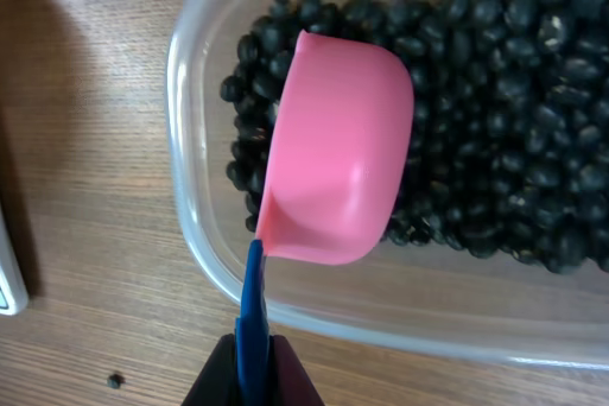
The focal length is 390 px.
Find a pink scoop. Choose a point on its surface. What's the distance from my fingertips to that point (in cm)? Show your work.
Where the fingertips would meet: pixel (254, 354), depth: about 9.5 cm
Pink scoop: pixel (347, 105), depth: about 11.1 cm
Ahead = object depth - fingertip depth = 11.1 - 9.5 = 1.6 cm
Right of the fingertips: about 2.7 cm
Down from the fingertips: about -6.6 cm
Straight-line distance = sqrt(ahead^2 + right^2 + down^2) = sqrt(1.6^2 + 2.7^2 + (-6.6)^2) = 7.3 cm
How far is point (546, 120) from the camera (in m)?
0.117
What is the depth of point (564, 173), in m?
0.120
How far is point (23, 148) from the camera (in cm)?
24.2
